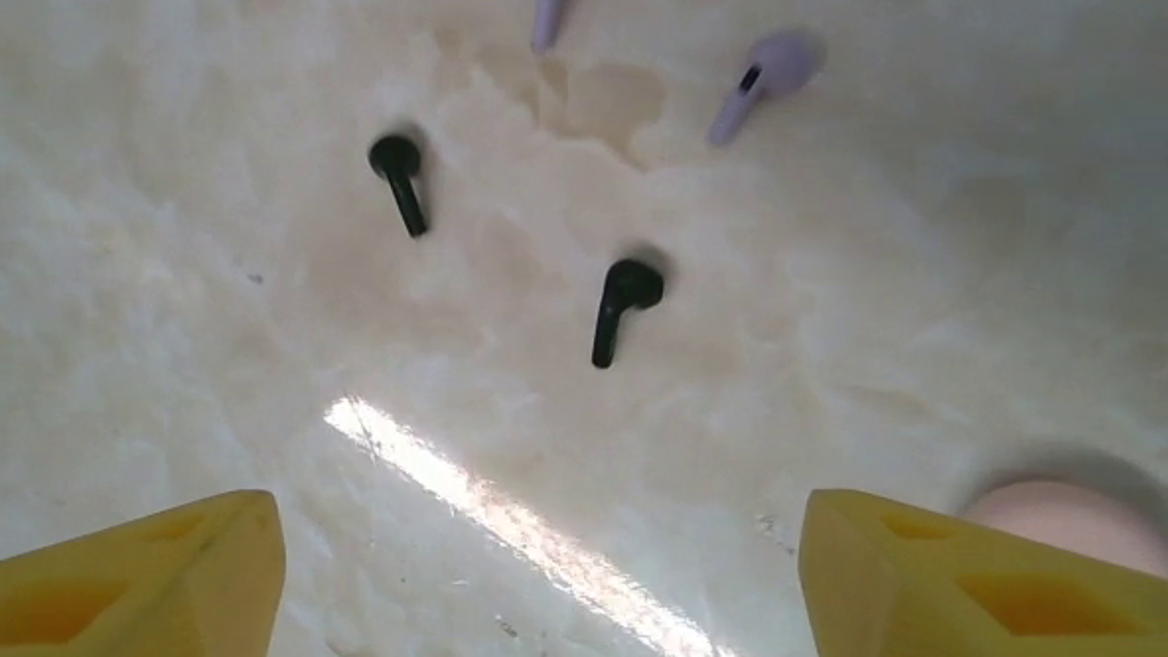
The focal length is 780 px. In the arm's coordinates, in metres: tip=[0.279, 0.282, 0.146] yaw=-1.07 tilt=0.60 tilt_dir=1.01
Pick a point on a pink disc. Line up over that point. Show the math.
Pink disc: at (1070, 519)
Going straight down, the gripper lands at: (687, 391)
Offset right in the picture: about 0.088 m
Offset up in the picture: about -0.024 m
Picture right, in the arm's axes = (cos(yaw), sin(yaw)) = (cos(-1.07), sin(-1.07)) = (0.480, -0.877)
Picture up, in the arm's axes = (-sin(yaw), cos(yaw)) = (0.877, 0.480)
Move = offset right * picture right + offset up * picture up = 0.088 * (0.480, -0.877) + (-0.024) * (0.877, 0.480) = (0.021, -0.089) m
Target = tip + move = (0.279, 0.282) + (0.021, -0.089) = (0.300, 0.193) m
Length of the move = sqrt(0.021^2 + (-0.089)^2) = 0.091 m
Lined up already (within 0.02 m)? 0.091 >= 0.02, so no
